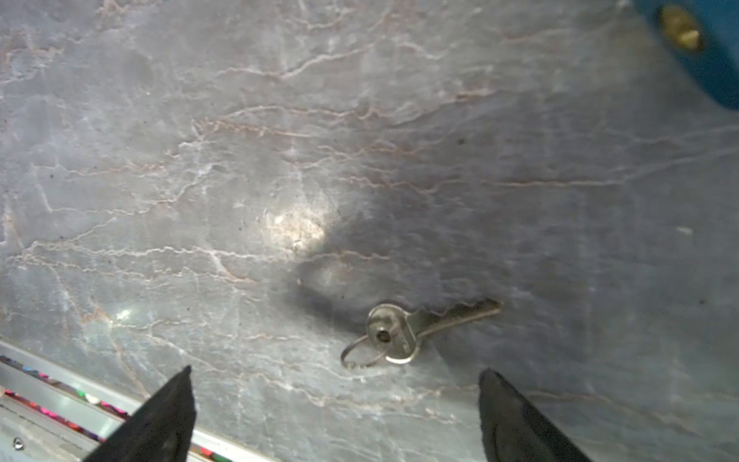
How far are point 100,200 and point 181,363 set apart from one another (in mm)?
79

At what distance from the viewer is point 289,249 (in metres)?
0.11

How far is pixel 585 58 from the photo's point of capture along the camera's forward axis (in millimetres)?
77

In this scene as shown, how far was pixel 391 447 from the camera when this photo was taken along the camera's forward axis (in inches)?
5.13

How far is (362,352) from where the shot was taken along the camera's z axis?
0.12m

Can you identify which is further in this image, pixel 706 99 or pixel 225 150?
pixel 225 150

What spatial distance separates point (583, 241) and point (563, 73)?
4.0cm

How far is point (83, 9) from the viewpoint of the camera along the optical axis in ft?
0.34

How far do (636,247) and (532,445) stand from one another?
0.05 m

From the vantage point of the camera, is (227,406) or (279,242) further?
(227,406)

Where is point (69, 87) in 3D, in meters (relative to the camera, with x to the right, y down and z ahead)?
(-0.123, -0.055, 0.118)

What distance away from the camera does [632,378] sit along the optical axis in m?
0.10

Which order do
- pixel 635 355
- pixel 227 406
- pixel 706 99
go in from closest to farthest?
1. pixel 706 99
2. pixel 635 355
3. pixel 227 406

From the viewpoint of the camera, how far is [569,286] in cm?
9.5

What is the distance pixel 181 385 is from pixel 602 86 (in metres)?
0.12

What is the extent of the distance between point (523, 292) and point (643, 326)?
0.03m

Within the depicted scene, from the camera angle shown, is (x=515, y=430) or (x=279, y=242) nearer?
(x=515, y=430)

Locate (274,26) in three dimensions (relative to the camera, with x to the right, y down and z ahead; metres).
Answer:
(-0.029, -0.057, 0.091)

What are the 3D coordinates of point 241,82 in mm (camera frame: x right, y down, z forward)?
(-42, -45, 99)

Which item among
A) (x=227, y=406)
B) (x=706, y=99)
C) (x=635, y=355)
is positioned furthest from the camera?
(x=227, y=406)

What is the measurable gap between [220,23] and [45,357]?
22.1 cm

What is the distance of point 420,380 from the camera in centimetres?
11.7

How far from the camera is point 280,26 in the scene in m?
0.09
